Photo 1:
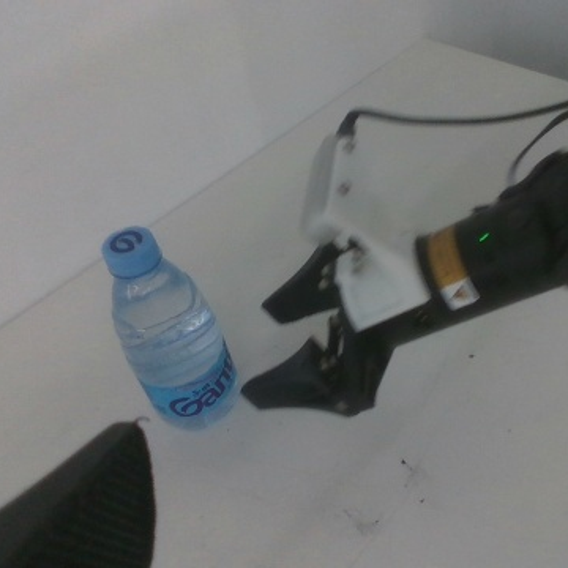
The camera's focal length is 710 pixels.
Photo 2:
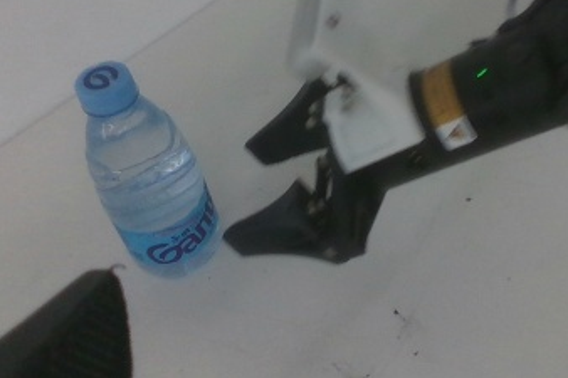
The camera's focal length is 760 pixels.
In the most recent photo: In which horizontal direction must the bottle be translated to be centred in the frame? Right
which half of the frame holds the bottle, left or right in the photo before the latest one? Left
